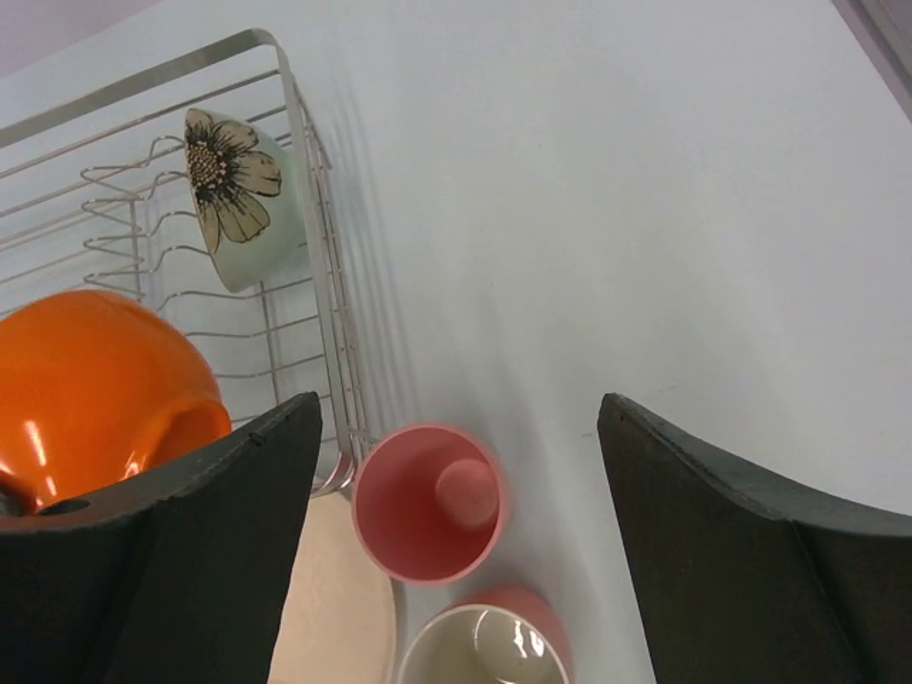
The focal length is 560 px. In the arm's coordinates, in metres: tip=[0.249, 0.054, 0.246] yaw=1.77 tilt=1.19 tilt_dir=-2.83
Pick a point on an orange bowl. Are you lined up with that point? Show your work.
Orange bowl: at (109, 395)
Going straight down, the gripper lands at: (549, 453)
Offset right in the picture ≈ -0.122 m
Offset up in the picture ≈ 0.006 m
Picture right, in the arm's axes = (cos(yaw), sin(yaw)) = (cos(1.77), sin(1.77)) = (-0.198, 0.980)
Picture up, in the arm's axes = (-sin(yaw), cos(yaw)) = (-0.980, -0.198)
Move = offset right × picture right + offset up × picture up = -0.122 × (-0.198, 0.980) + 0.006 × (-0.980, -0.198) = (0.018, -0.121) m
Target = tip + move = (0.249, 0.054) + (0.018, -0.121) = (0.267, -0.067) m
Length of the move = √(0.018² + (-0.121)²) = 0.122 m
Lined up (within 0.02 m)? 0.122 ≥ 0.02, so no
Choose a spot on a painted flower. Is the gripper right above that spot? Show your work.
Painted flower: at (230, 171)
Going straight down, the gripper lands at: (549, 453)
Offset right in the picture ≈ -0.162 m
Offset up in the picture ≈ 0.155 m
Picture right, in the arm's axes = (cos(yaw), sin(yaw)) = (cos(1.77), sin(1.77)) = (-0.198, 0.980)
Picture up, in the arm's axes = (-sin(yaw), cos(yaw)) = (-0.980, -0.198)
Move = offset right × picture right + offset up × picture up = -0.162 × (-0.198, 0.980) + 0.155 × (-0.980, -0.198) = (-0.120, -0.189) m
Target = tip + move = (0.249, 0.054) + (-0.120, -0.189) = (0.129, -0.135) m
Length of the move = √((-0.120)² + (-0.189)²) = 0.224 m
Lined up (within 0.02 m)? 0.224 ≥ 0.02, so no
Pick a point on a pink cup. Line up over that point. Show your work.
Pink cup: at (432, 498)
Going straight down, the gripper lands at: (549, 453)
Offset right in the picture ≈ -0.076 m
Offset up in the picture ≈ -0.028 m
Picture right, in the arm's axes = (cos(yaw), sin(yaw)) = (cos(1.77), sin(1.77)) = (-0.198, 0.980)
Picture up, in the arm's axes = (-sin(yaw), cos(yaw)) = (-0.980, -0.198)
Move = offset right × picture right + offset up × picture up = -0.076 × (-0.198, 0.980) + (-0.028) × (-0.980, -0.198) = (0.042, -0.069) m
Target = tip + move = (0.249, 0.054) + (0.042, -0.069) = (0.291, -0.015) m
Length of the move = √(0.042² + (-0.069)²) = 0.081 m
Lined up already (within 0.02 m)? 0.081 ≥ 0.02, so no
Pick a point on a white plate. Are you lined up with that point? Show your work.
White plate: at (337, 634)
Going straight down, the gripper lands at: (549, 453)
Offset right in the picture ≈ -0.143 m
Offset up in the picture ≈ -0.115 m
Picture right, in the arm's axes = (cos(yaw), sin(yaw)) = (cos(1.77), sin(1.77)) = (-0.198, 0.980)
Picture up, in the arm's axes = (-sin(yaw), cos(yaw)) = (-0.980, -0.198)
Move = offset right × picture right + offset up × picture up = -0.143 × (-0.198, 0.980) + (-0.115) × (-0.980, -0.198) = (0.141, -0.117) m
Target = tip + move = (0.249, 0.054) + (0.141, -0.117) = (0.390, -0.063) m
Length of the move = √(0.141² + (-0.117)²) = 0.183 m
Lined up (within 0.02 m)? 0.183 ≥ 0.02, so no
